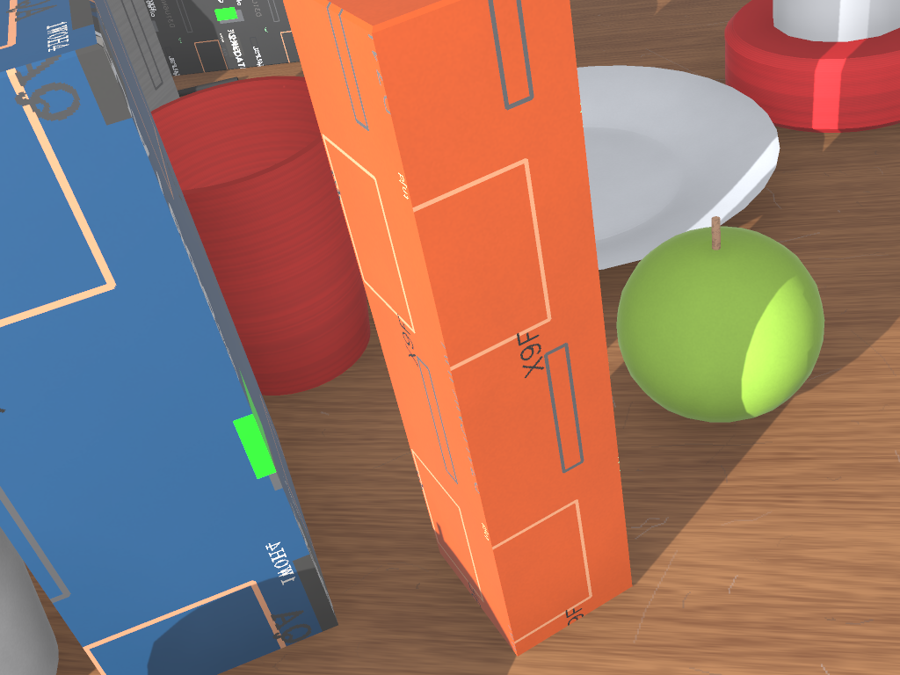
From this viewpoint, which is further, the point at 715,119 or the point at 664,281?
the point at 715,119

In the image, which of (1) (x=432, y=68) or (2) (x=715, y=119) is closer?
(1) (x=432, y=68)

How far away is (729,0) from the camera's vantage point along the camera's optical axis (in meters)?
0.585

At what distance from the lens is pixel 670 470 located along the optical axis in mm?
306

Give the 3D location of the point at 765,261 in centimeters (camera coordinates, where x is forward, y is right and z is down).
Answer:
(28.9, 9.2, -2.2)

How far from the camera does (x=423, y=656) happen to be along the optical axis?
0.269 metres

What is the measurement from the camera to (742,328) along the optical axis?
280mm

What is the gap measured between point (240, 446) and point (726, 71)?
341 millimetres

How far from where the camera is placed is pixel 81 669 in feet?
0.940

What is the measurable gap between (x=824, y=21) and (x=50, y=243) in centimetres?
36.2

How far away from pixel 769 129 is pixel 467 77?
0.943ft

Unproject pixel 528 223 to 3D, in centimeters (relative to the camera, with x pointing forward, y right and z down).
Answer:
(19.4, 1.5, -2.2)

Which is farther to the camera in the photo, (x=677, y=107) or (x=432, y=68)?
(x=677, y=107)

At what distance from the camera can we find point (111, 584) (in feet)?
0.805

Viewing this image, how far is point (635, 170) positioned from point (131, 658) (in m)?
0.293

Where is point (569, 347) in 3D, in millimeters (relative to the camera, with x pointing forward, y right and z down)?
(216, 26, 2)

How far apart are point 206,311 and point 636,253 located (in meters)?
0.200

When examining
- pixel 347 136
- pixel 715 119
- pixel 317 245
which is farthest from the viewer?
pixel 715 119

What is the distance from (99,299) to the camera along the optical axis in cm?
20.4

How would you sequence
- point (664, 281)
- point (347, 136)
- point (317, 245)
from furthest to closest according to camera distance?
1. point (317, 245)
2. point (664, 281)
3. point (347, 136)

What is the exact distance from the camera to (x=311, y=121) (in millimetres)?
364

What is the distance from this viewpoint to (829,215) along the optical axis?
396mm
